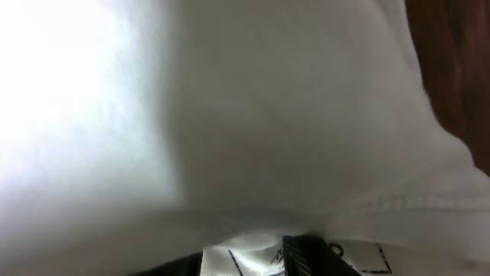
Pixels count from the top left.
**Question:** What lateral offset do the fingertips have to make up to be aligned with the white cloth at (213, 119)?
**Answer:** 0.4 in left

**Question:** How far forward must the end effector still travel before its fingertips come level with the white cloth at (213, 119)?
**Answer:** Roughly 0.6 in

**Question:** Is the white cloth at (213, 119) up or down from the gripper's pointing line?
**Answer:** Up

